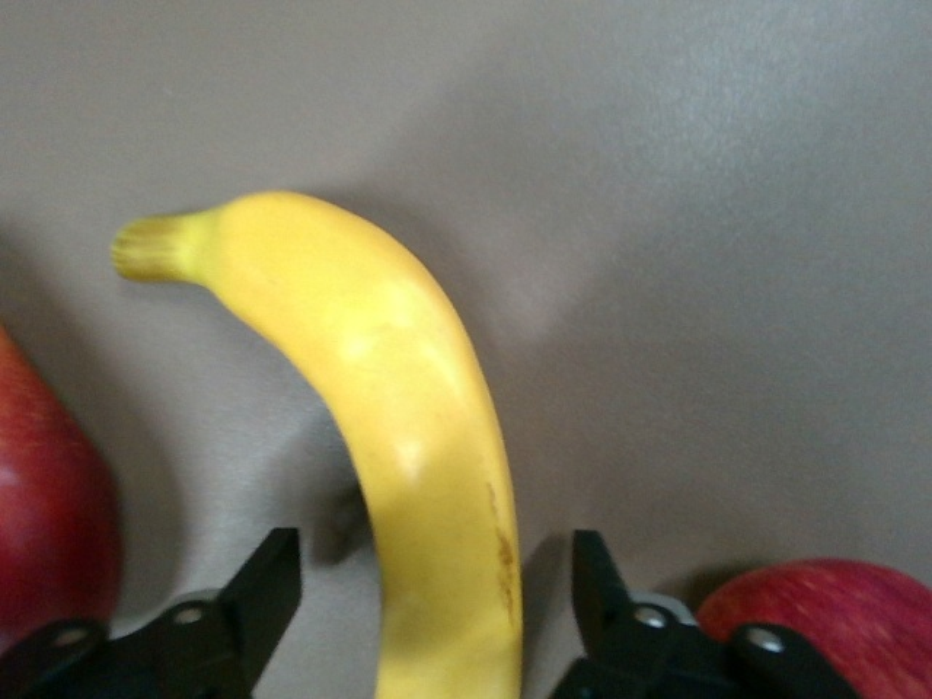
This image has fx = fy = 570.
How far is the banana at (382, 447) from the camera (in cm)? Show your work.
Physical size ≈ 12.8 cm
Edges: (232, 202), (519, 672)
Size in the image = sqrt((519 - 232)^2 + (672 - 202)^2) = 551 px
Distance = focal length * physical size / size in the image = 570 * 12.8 / 551 = 13.2 cm
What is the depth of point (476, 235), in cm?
15.4
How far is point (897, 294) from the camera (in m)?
0.151
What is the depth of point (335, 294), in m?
0.121
